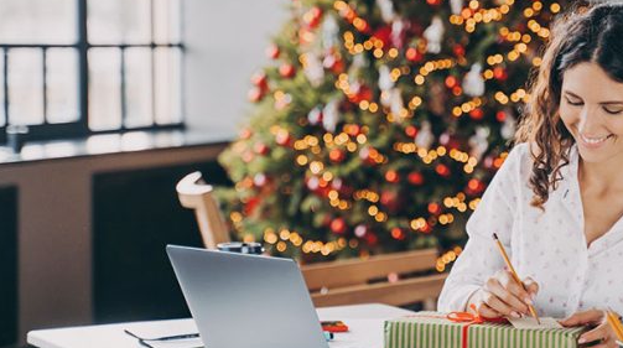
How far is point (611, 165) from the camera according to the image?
2.29m

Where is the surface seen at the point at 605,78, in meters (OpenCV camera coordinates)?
(0.51, -0.17, 2.14)

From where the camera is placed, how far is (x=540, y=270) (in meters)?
2.29

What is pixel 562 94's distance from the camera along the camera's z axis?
2.19m

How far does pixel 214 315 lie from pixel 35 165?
317 centimetres

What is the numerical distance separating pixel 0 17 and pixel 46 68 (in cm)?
34

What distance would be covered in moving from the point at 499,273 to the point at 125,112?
167 inches

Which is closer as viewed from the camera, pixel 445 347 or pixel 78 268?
pixel 445 347

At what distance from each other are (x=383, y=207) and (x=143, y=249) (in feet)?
4.95

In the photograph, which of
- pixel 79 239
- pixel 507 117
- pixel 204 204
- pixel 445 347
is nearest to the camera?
pixel 445 347

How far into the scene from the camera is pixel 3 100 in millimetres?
5439

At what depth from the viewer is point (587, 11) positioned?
7.41 ft

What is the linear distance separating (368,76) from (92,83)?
1837mm

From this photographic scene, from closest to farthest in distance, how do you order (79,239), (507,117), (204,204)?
(204,204), (507,117), (79,239)

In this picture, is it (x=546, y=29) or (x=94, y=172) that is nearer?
(x=546, y=29)

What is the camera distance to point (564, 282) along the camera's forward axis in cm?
227

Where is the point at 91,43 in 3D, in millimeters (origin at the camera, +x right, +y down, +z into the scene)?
(-1037, -612, 5851)

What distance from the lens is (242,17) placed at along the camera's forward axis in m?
6.18

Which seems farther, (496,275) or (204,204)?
(204,204)

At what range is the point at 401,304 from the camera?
3.08m

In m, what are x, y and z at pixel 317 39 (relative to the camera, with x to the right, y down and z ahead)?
(0.02, -0.51, 4.71)

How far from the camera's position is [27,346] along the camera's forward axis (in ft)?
16.9

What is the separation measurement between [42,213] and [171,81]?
148 centimetres
